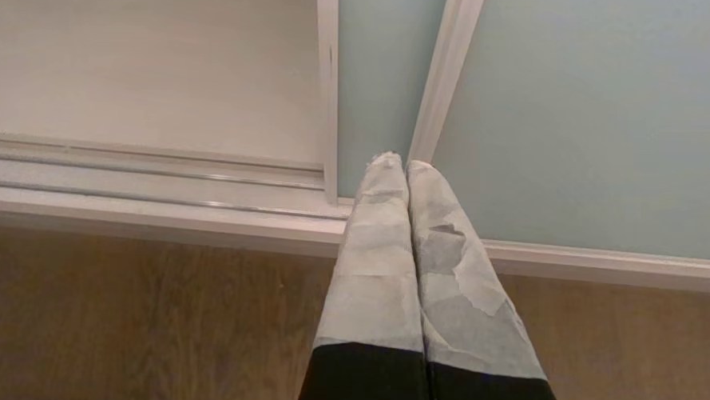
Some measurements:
**Which is farther from the spot the photo was taken from, the sliding wardrobe door at <640, 71> or pixel <270, 314>?**
Farther: pixel <270, 314>

**Camera distance of pixel <206, 154>? No need to be exact.**
Close to 0.72 metres.

**What's the length of the vector from pixel <620, 289> to pixel <270, 314>? No need to be exact.**
Straight line: 0.50 metres.

**Tell me the distance between pixel <612, 276> and the sliding wardrobe door at <640, 71>. No need to be exact.**
0.41 metres or so.

**Compute the depth of pixel <612, 276> in camera coordinates. No need to be exact.**
Pixel <612, 276> sits about 0.74 metres away.

